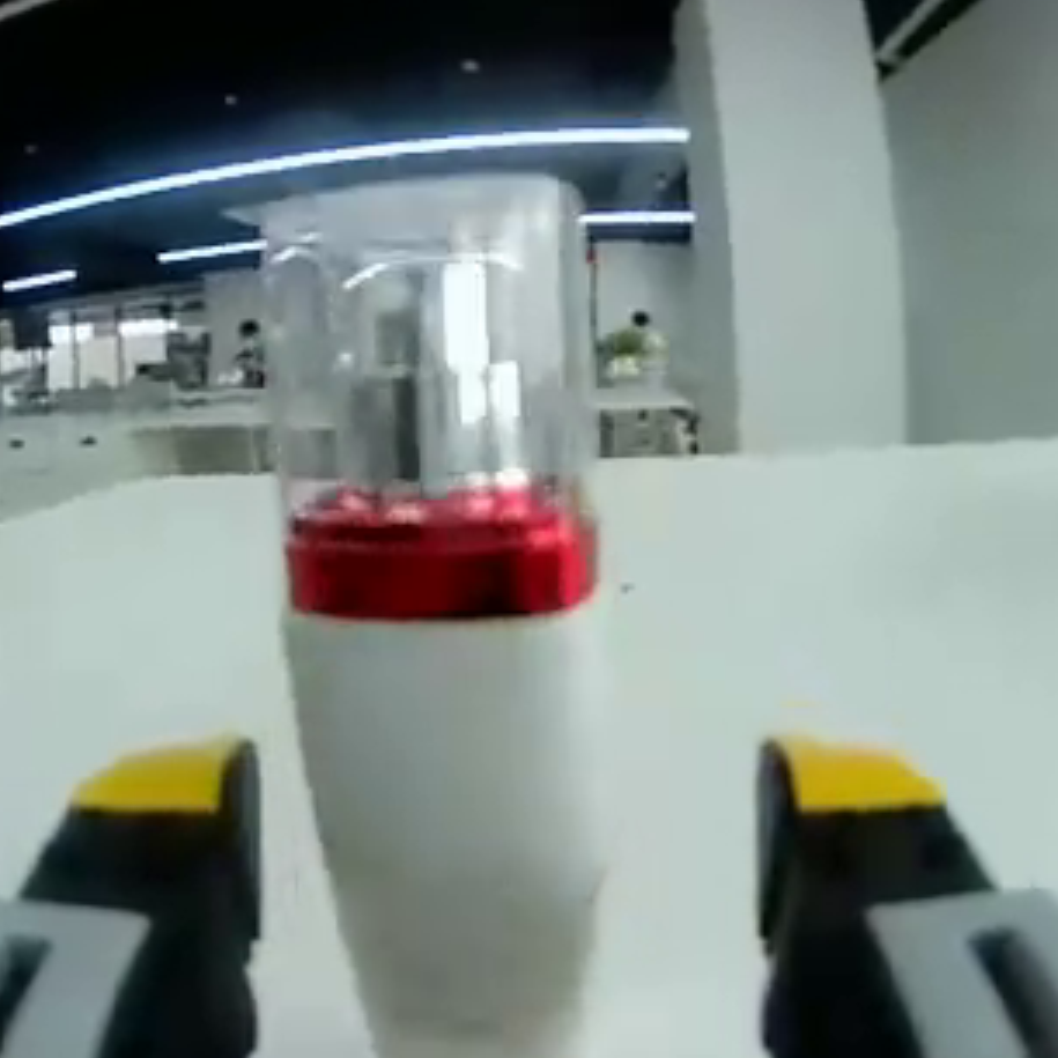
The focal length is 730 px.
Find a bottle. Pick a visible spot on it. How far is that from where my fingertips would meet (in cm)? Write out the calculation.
Where the fingertips would meet: at (558, 731), depth: about 12.8 cm
Bottle: at (428, 303), depth: about 7.8 cm
Forward = object depth - fingertip depth = 7.8 - 12.8 = -5.0 cm
Right of the fingertips: about -1.9 cm
Down from the fingertips: about -6.9 cm
Straight-line distance = sqrt(forward^2 + right^2 + down^2) = sqrt((-5.0)^2 + (-1.9)^2 + (-6.9)^2) = 8.7 cm
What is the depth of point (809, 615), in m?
0.369
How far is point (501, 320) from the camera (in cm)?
7.9
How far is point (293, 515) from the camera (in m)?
0.081
